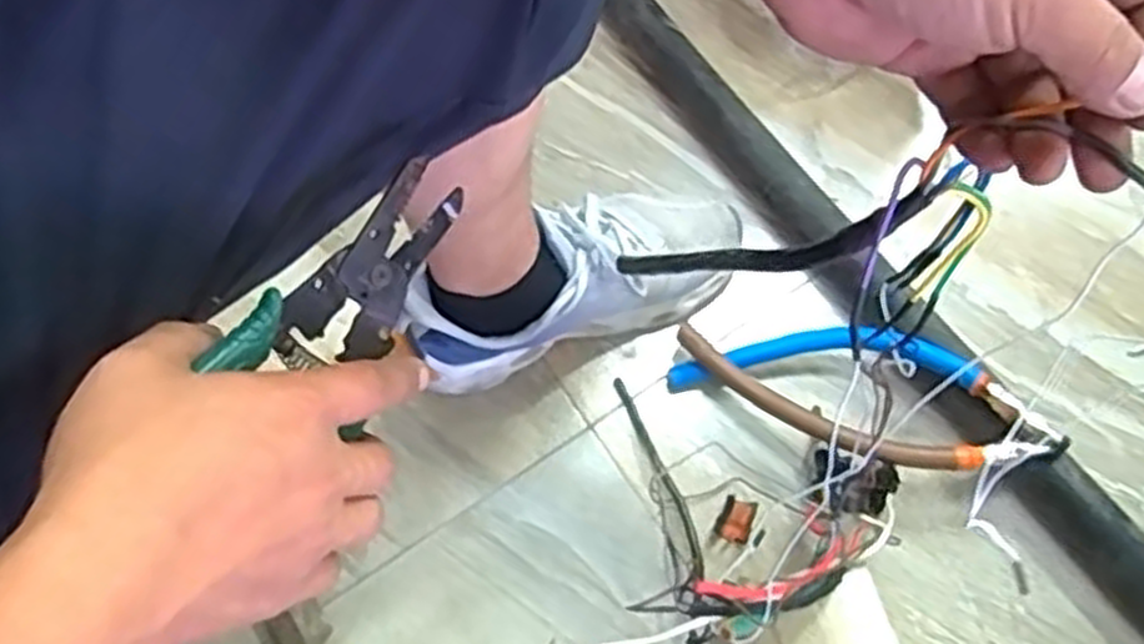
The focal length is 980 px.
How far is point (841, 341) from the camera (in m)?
0.707
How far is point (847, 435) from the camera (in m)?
0.693
